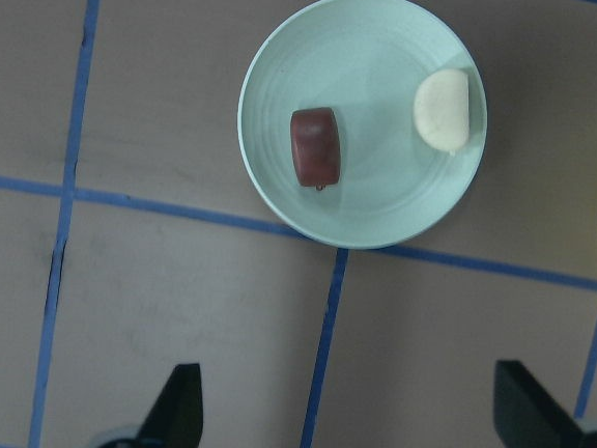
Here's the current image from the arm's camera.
the pale green plate seen at (357, 53) vertical alignment error from the gripper axis, hand camera: 156 mm up
the pale green plate seen at (357, 53) sideways distance from gripper: 30 mm to the right
distance from camera to the pale green plate seen at (357, 53): 410 mm
